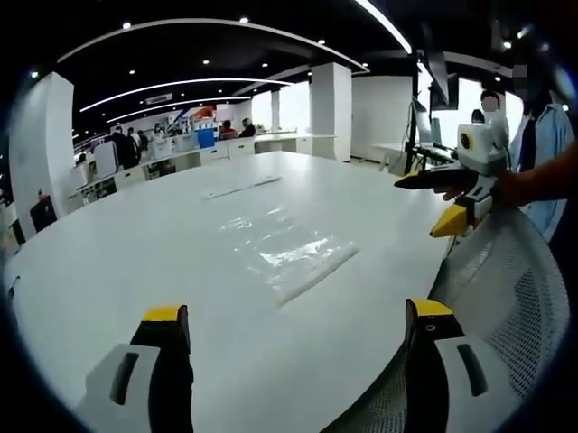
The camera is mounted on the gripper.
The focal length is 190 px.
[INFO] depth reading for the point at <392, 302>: 20.2 centimeters
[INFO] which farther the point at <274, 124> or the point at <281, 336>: the point at <274, 124>
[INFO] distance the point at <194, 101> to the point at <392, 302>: 744.9 centimeters
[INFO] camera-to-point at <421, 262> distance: 26.4 centimeters
